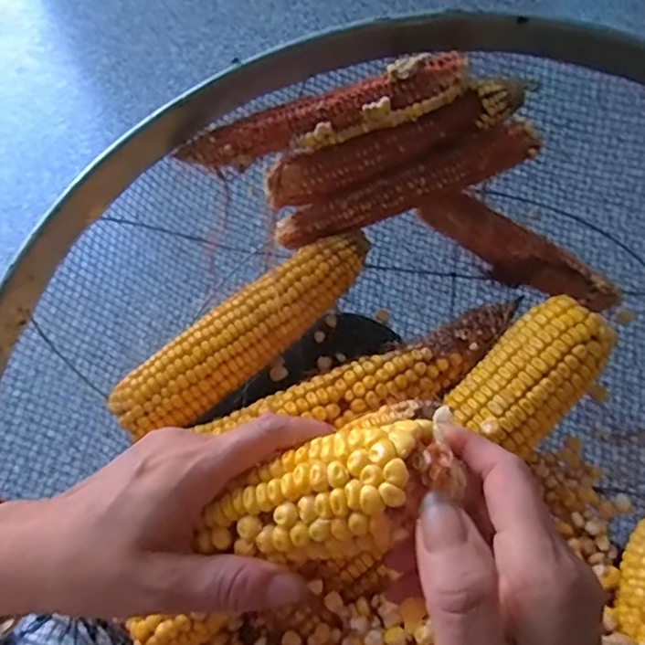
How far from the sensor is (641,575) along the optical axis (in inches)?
11.43

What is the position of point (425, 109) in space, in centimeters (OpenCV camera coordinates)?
(6.1, -12.6, 34.2)

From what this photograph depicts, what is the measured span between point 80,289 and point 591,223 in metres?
0.33

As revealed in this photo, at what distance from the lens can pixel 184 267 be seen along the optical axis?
397 millimetres

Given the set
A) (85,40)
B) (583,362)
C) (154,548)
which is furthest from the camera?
(85,40)

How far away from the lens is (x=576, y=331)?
0.32 meters

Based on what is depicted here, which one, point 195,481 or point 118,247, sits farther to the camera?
point 118,247

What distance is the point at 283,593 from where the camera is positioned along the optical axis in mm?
228

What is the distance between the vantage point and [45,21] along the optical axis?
1.03m

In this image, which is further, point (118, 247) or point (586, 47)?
point (118, 247)

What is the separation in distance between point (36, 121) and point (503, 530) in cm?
100.4

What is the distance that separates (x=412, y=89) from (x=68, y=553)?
29.4 cm

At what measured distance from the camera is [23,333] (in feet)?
1.13

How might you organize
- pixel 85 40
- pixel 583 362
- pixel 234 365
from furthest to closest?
pixel 85 40 > pixel 234 365 > pixel 583 362

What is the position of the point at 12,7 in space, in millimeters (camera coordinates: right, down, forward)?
(-561, -569, 1047)

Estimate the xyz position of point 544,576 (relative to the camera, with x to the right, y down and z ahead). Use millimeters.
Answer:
(72, 82, 187)

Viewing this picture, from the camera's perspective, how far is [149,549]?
0.22 m

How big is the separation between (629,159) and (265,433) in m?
0.29

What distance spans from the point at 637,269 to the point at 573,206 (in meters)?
0.06

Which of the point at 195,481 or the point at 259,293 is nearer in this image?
the point at 195,481

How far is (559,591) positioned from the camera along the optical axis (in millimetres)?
186

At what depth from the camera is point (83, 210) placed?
351 millimetres

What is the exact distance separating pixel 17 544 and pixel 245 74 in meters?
0.28
